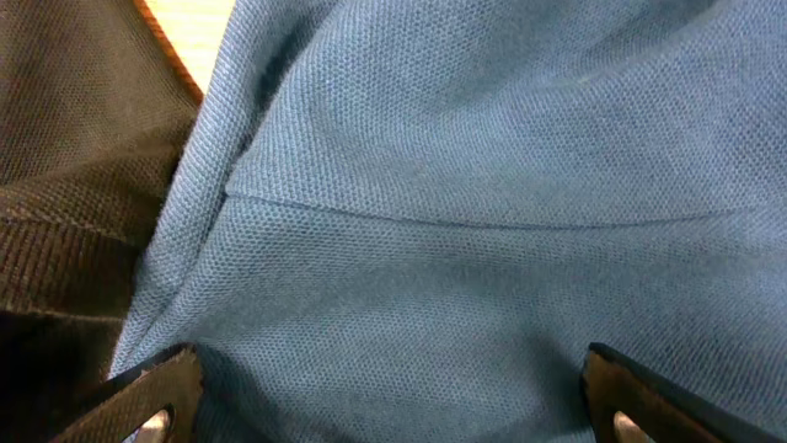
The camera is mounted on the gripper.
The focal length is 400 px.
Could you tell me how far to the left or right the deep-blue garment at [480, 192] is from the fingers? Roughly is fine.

right: 0.02 meters

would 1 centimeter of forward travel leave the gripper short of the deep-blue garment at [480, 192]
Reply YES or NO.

YES

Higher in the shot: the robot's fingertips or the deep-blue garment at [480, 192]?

the deep-blue garment at [480, 192]

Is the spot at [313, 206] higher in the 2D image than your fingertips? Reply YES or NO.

YES

